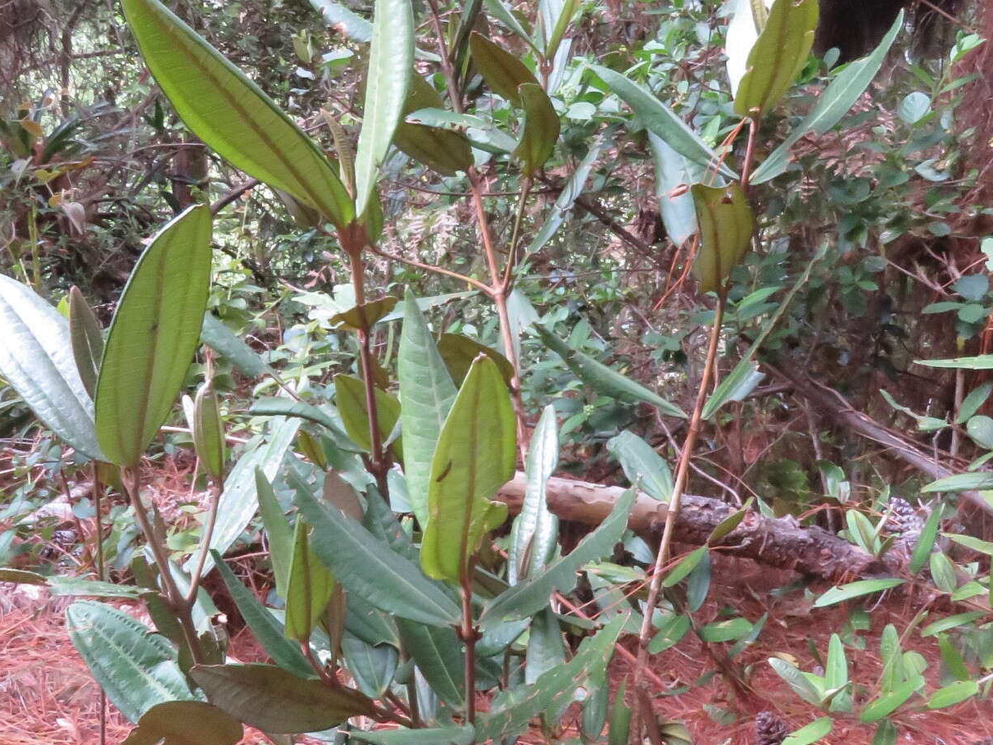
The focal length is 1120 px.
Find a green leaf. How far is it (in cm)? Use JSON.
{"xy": [385, 64], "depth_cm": 56.7}
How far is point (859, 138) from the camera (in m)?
1.601
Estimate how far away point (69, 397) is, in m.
0.587
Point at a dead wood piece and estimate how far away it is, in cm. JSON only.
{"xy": [705, 522], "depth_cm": 139.4}
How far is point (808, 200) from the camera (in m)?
1.537
